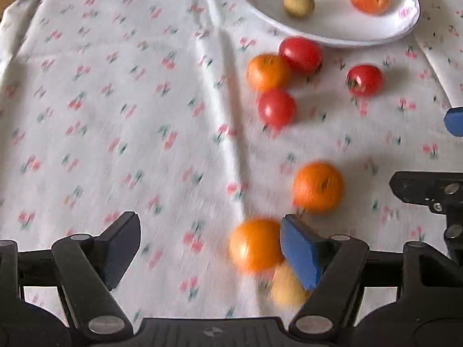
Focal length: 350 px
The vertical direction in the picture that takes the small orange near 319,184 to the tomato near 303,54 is up.
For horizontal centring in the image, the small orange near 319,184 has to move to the left.
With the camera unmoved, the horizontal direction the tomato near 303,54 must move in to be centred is left.
